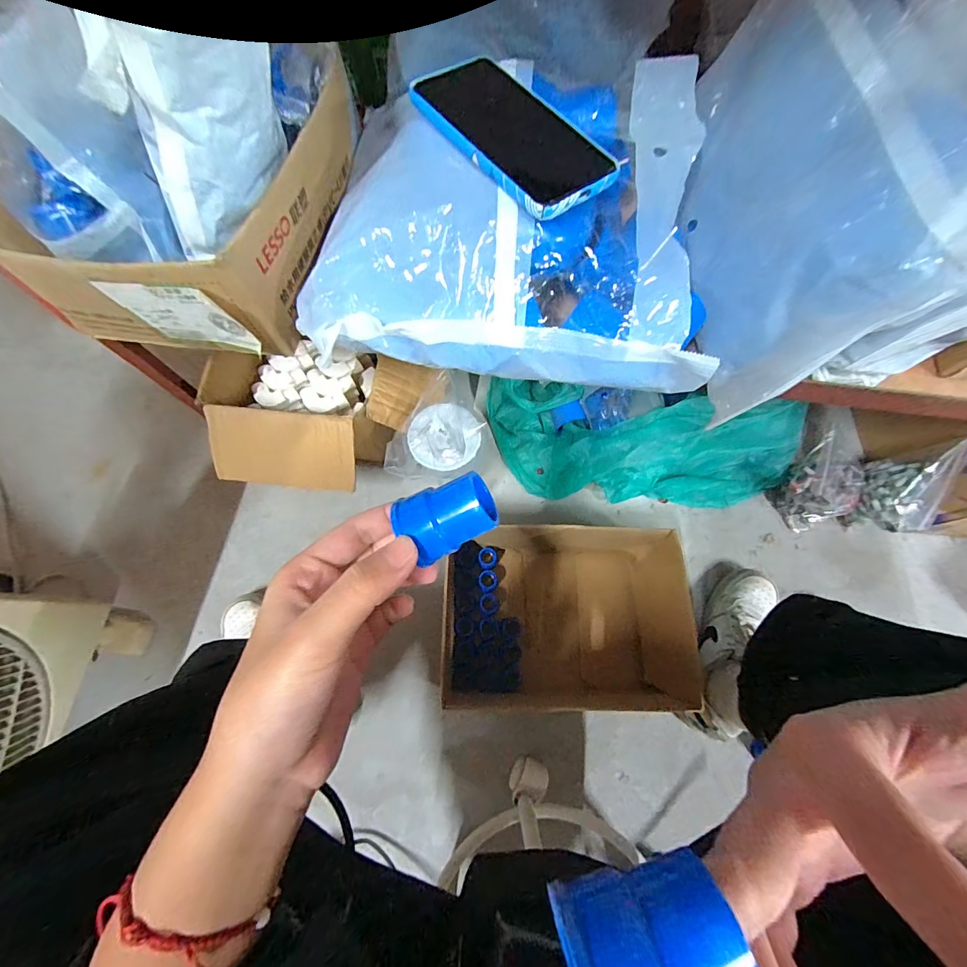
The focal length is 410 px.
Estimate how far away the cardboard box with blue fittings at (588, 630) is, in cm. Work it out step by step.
Edges: (443, 618), (695, 618)
Physical size: about 34.4 cm
Apparent size = 695 - 443 = 252 px
Distance = focal length * physical size / apparent size = 410 * 34.4 / 252 = 56.0 cm
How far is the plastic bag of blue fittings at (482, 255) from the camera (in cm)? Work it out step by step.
Edges: (295, 303), (692, 303)
Physical size: about 31.7 cm
Apparent size = 692 - 295 = 397 px
Distance = focal length * physical size / apparent size = 410 * 31.7 / 397 = 32.7 cm
